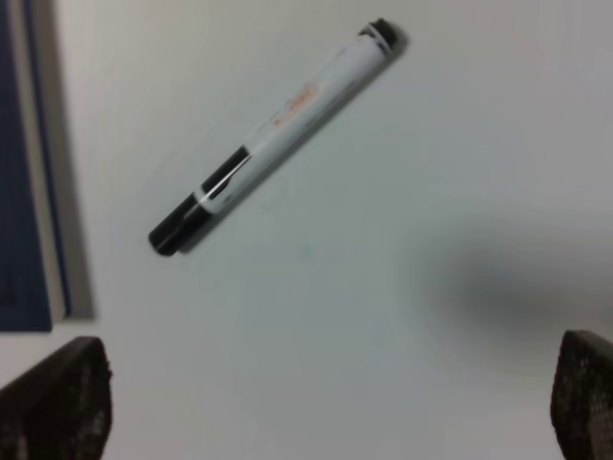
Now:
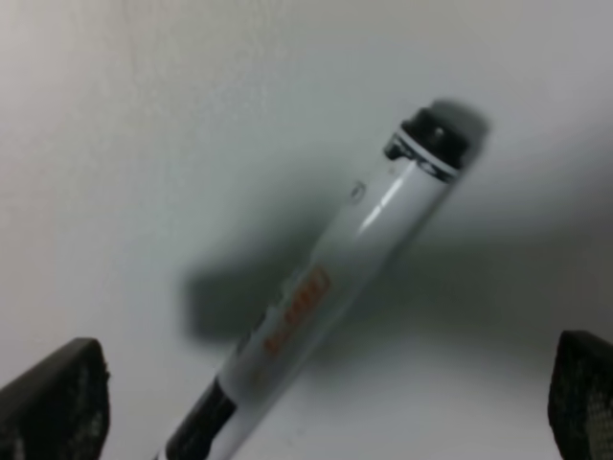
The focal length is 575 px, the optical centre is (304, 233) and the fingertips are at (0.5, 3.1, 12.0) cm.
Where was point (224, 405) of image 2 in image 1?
[243, 154]
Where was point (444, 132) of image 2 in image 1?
[387, 28]
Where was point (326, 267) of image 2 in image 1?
[316, 82]
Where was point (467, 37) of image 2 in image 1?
out of view
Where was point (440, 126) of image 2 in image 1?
[385, 25]
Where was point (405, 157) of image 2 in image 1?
[368, 34]
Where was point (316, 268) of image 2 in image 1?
[310, 84]
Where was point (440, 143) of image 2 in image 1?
[385, 31]
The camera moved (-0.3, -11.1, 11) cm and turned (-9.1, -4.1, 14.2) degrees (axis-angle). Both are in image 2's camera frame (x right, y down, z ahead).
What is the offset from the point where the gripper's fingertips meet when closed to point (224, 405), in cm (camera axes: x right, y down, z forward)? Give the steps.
Match in image 1: (243, 154)
Lens distortion: small
Corrected for the turn = (243, 154) rotated by (9.1, 4.1, -14.2) degrees = (253, 73)
Parallax in y = 73 - 405 = -332 px
Pixels from centre = 73 - 233 = -160 px
Depth = (focal length * move down - pixels from centre * move ahead) / parallax = (575 * (-11.1) - (-160) * 11) / (-332) = (-6382.5 - (-1760)) / (-332) = -4622.5 / (-332) = 13.9 cm
Right of the camera = (x - centre x) * depth / focal length = (224 - 304) * 13.9 / 575 = -1.9 cm
Down from the camera = (y - centre y) * depth / focal length = (405 - 233) * 13.9 / 575 = 4.2 cm
Offset = (right, down, depth) - fingertips = (-1.9, 4.2, 13.9) - (0.5, 3.1, 12.0) = (-2.4, 1.1, 1.9) cm
Is that point where the fingertips would close? maybe
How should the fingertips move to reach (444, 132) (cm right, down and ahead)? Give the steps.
Match in image 1: (387, 28)
Lens distortion: small
Corrected for the turn = (387, 28) rotated by (9.1, 4.1, -14.2) degrees = (367, -105)
Parallax in y = -105 - 132 = -237 px
Pixels from centre = -105 - 233 = -338 px
Depth = (focal length * move down - pixels from centre * move ahead) / parallax = (575 * (-11.1) - (-338) * 11) / (-237) = (-6382.5 - (-3718)) / (-237) = -2664.5 / (-237) = 11.2 cm
Right of the camera = (x - centre x) * depth / focal length = (444 - 304) * 11.2 / 575 = 2.7 cm
Down from the camera = (y - centre y) * depth / focal length = (132 - 233) * 11.2 / 575 = -2.0 cm
Offset = (right, down, depth) - fingertips = (2.7, -2.0, 11.2) - (0.5, 3.1, 12.0) = (2.2, -5.1, -0.8) cm
Is that point where the fingertips would close? no
